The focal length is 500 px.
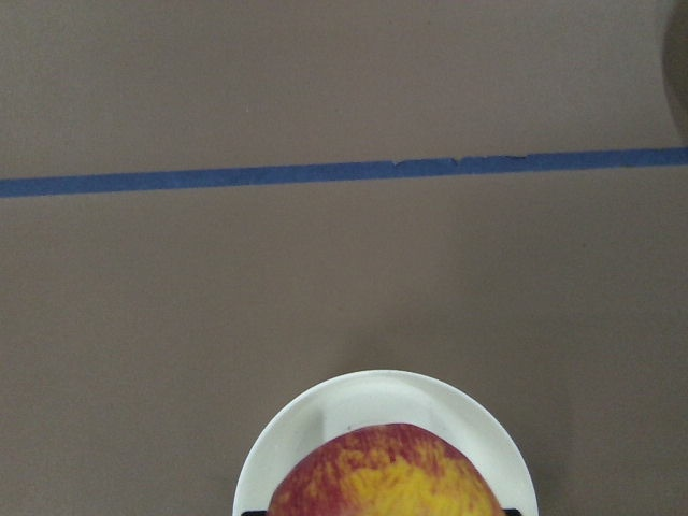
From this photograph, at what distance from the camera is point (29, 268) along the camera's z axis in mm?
259

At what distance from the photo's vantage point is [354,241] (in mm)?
260

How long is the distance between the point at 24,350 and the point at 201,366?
0.091 meters

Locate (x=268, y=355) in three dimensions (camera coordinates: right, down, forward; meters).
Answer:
(-0.039, 0.048, 0.254)

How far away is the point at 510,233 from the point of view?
0.854 ft

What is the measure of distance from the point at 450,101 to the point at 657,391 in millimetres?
182

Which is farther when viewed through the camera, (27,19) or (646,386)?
(27,19)

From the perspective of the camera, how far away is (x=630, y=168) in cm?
26.5

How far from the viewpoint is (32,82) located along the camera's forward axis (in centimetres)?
27.1

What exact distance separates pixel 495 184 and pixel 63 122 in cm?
23.3

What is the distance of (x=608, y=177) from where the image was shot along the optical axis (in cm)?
26.4

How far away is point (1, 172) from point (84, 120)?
0.051 m

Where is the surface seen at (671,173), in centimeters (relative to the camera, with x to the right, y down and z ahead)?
(17.3, -4.6, 26.4)

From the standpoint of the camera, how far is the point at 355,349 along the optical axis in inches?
9.98

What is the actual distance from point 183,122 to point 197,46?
4.3 cm

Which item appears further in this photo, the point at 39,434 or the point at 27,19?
the point at 27,19

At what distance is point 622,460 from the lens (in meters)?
0.246

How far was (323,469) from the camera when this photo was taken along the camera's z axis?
161 mm

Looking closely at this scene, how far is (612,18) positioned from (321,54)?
16.2cm

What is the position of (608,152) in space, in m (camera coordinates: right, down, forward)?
(0.141, -0.058, 0.266)

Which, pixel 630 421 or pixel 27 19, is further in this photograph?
pixel 27 19
